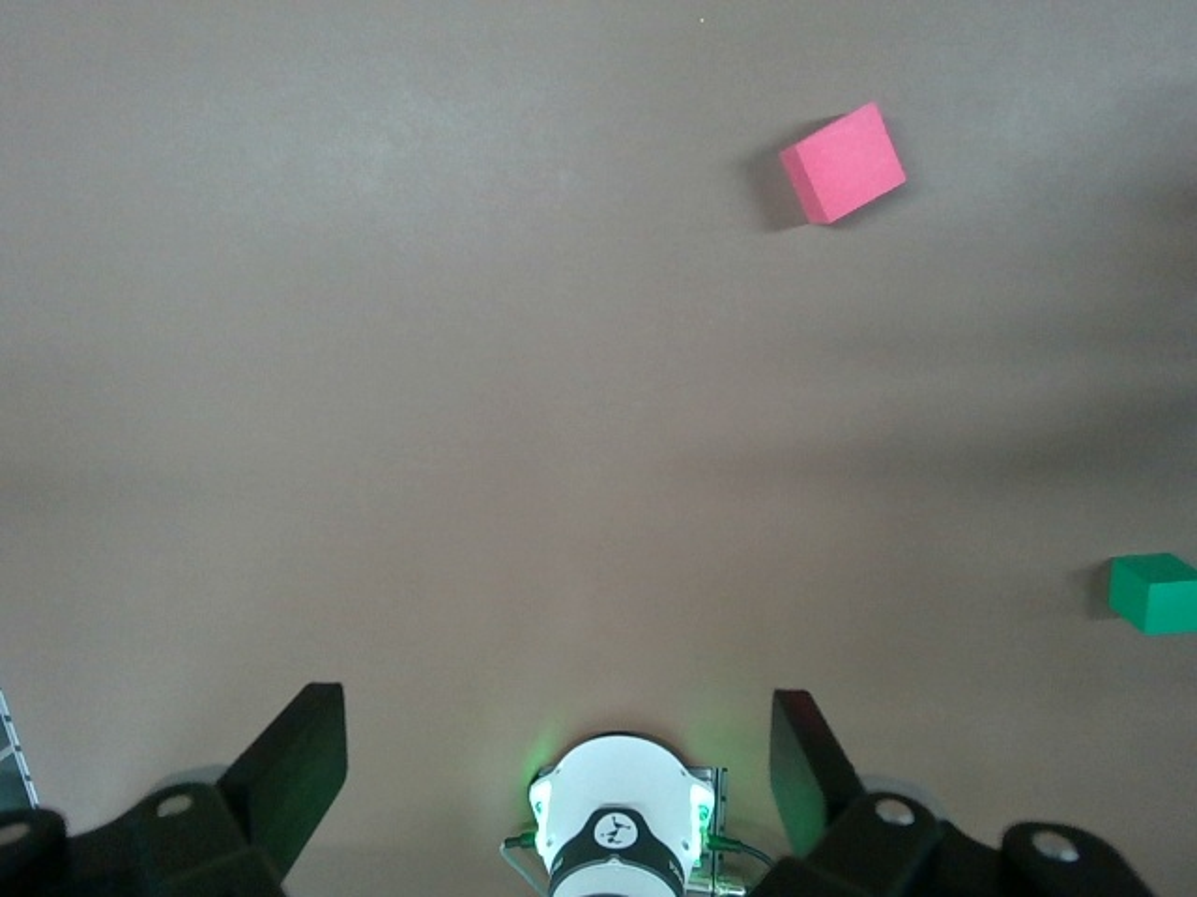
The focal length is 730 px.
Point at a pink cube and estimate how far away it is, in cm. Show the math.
Pixel: (846, 163)
Opposite edges: (825, 127), (863, 204)
Size in pixels = sqrt((863 - 825)^2 + (204 - 127)^2) = 86 px
Actual size: about 5.9 cm
Depth = focal length * actual size / size in pixels = 730 * 5.9 / 86 = 50.1 cm
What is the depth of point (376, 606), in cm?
69.6
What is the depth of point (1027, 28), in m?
0.522
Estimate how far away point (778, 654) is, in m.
0.691
